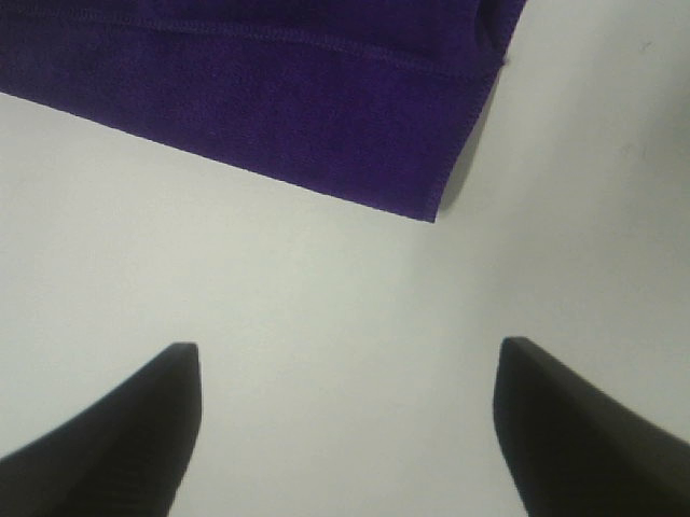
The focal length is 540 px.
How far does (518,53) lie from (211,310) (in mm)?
186

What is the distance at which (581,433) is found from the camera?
0.083m

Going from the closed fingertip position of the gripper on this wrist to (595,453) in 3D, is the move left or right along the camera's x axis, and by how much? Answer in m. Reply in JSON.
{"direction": "right", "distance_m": 0.036}

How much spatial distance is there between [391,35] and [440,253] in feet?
0.315

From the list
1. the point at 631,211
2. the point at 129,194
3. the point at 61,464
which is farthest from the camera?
the point at 129,194

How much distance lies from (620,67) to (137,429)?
0.218m

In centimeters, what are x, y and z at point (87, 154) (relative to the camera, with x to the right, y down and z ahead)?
(-12.9, -4.3, 27.2)

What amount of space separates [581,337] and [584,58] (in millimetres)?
118

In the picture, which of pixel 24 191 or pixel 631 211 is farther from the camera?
pixel 24 191

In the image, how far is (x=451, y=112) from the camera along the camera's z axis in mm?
224

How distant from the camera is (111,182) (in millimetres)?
272

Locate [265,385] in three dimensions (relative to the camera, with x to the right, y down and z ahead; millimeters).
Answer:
(-40, 74, 275)

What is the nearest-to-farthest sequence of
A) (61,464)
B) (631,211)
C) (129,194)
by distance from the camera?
(61,464)
(631,211)
(129,194)

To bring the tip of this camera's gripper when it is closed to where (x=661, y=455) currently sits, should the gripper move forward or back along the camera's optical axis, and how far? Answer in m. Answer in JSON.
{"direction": "back", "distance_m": 0.047}

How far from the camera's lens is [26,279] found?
11.61 inches

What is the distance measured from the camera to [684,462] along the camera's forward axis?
72mm

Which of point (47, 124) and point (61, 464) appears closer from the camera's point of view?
point (61, 464)

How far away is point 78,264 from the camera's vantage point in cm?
28.6

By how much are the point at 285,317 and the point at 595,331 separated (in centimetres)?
14.1

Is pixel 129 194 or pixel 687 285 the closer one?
pixel 687 285

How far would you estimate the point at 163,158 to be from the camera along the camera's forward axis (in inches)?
10.38

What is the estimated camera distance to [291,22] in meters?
0.229

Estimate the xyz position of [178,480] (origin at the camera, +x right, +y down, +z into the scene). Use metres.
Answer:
(-0.033, 0.047, 0.107)

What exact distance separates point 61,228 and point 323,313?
0.146 meters

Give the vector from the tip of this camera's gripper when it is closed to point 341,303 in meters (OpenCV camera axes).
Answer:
(-0.002, -0.001, 0.138)

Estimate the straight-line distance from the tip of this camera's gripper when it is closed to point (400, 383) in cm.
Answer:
14.6

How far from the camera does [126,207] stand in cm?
27.3
